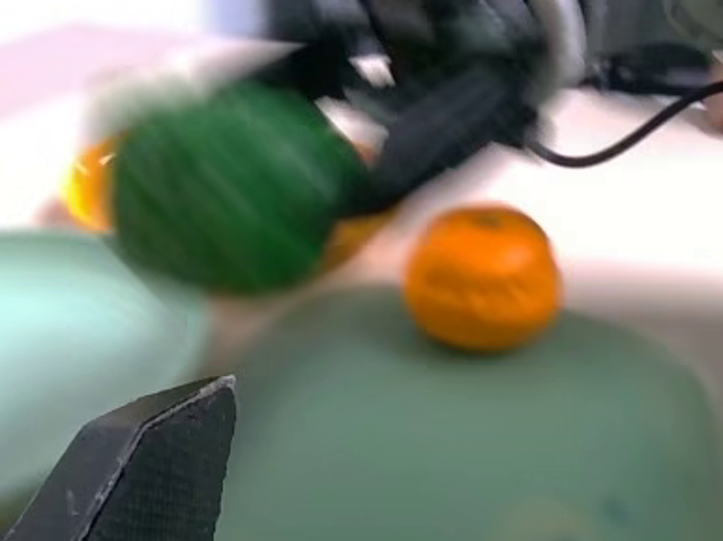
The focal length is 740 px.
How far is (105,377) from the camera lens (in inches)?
11.88

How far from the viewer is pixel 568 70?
0.226 m

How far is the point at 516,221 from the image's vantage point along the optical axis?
1.038 feet

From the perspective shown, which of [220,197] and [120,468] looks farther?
[220,197]

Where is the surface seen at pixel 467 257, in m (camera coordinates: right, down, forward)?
(0.043, -0.005, 0.297)

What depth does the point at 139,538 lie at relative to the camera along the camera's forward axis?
7.1 cm

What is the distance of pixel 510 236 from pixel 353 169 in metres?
0.143

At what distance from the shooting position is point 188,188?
6.77 inches

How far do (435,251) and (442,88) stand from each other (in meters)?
0.107

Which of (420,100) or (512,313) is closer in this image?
(420,100)

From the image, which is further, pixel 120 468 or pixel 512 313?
pixel 512 313

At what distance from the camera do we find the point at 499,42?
0.702ft

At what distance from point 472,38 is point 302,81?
62 millimetres

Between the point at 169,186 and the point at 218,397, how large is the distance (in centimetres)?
8.8

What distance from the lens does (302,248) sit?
175 mm

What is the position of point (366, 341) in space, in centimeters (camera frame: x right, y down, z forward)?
(0.3, 3.2, 32.9)

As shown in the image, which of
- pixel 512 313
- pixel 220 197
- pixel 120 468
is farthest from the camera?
pixel 512 313

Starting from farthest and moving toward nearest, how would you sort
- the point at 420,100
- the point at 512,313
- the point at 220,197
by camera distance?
the point at 512,313
the point at 420,100
the point at 220,197

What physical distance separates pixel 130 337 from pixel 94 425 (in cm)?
25.7

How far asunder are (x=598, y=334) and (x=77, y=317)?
237mm

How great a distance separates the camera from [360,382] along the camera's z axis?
304 millimetres

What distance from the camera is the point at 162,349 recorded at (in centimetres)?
31.5

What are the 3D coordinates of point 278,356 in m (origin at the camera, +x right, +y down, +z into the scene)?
(-0.035, 0.037, 0.318)
